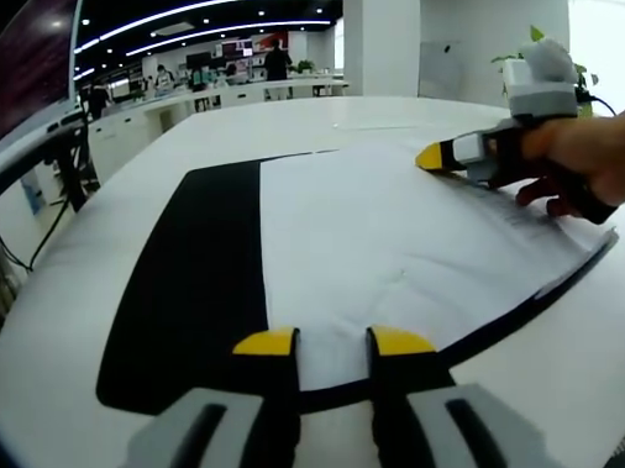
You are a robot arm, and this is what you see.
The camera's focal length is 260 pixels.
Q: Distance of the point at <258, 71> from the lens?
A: Roughly 402 cm.
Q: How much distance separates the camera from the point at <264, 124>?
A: Roughly 55 cm.
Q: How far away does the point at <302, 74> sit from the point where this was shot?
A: Roughly 440 cm.
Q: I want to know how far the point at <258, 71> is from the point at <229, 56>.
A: Roughly 68 cm.
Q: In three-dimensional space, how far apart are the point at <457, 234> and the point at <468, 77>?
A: Roughly 324 cm.
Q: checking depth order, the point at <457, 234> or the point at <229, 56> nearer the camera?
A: The point at <457, 234>.
